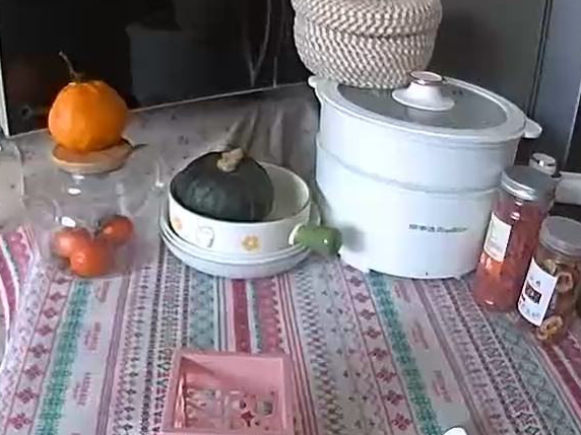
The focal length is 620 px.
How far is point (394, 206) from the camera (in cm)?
60.8
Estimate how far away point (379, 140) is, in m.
0.578
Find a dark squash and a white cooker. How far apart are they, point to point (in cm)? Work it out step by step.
Dark squash: at (227, 184), depth ≈ 63.0 cm
White cooker: at (407, 165), depth ≈ 57.8 cm
Difference in the image plane ≈ 17.6 cm
Depth difference = 63.0 - 57.8 = 5.2 cm
Total distance = sqrt(difference in the image plane^2 + depth difference^2) = sqrt(17.6^2 + 5.2^2) = 18.4 cm
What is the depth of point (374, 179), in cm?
60.5
